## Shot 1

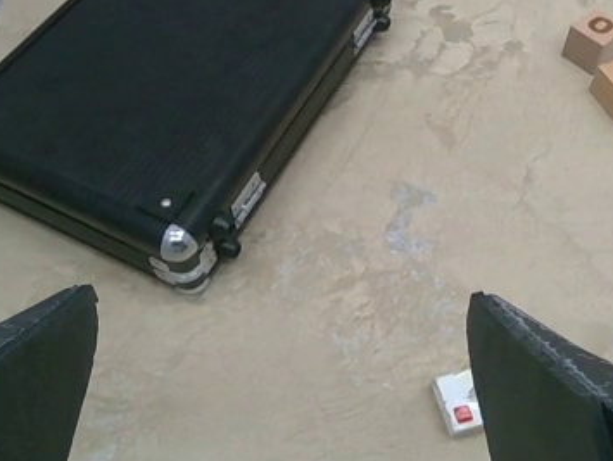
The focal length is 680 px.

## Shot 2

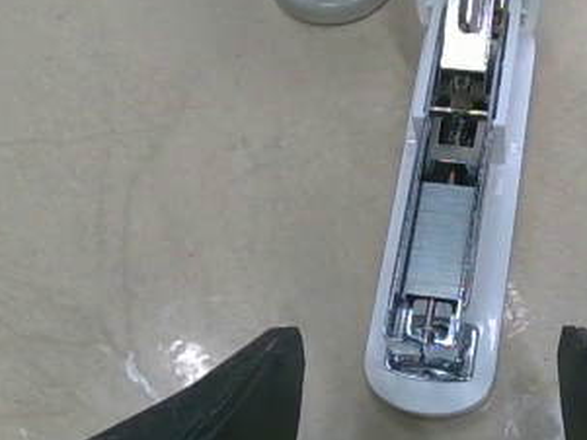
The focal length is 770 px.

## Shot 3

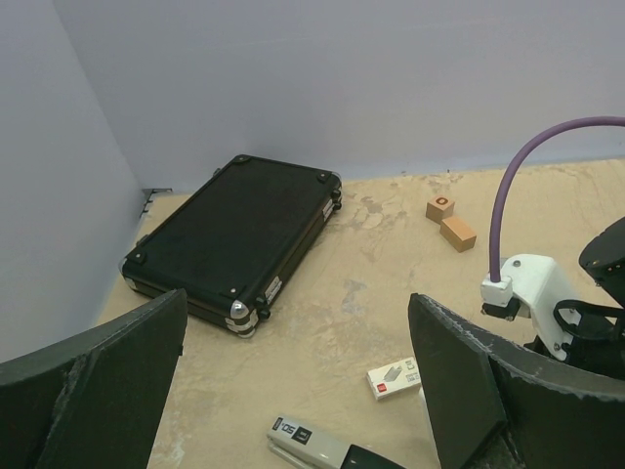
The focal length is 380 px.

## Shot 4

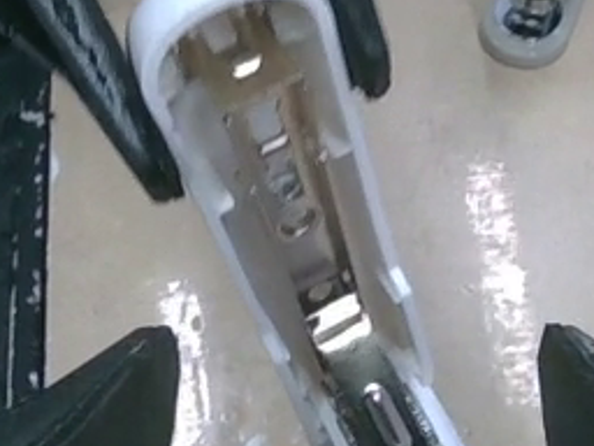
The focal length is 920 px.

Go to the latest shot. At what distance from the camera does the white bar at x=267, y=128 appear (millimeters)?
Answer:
138 mm
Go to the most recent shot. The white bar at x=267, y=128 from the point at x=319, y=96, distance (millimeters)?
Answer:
9 mm
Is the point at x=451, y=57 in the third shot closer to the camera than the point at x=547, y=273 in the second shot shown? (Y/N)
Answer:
N
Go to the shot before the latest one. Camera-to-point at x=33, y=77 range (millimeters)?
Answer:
491 mm
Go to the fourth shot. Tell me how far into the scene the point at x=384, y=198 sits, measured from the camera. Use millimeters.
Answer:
350 mm
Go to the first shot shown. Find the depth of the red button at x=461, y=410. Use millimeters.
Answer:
357 mm
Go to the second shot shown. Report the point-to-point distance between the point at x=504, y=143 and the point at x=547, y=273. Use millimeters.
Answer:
34 mm
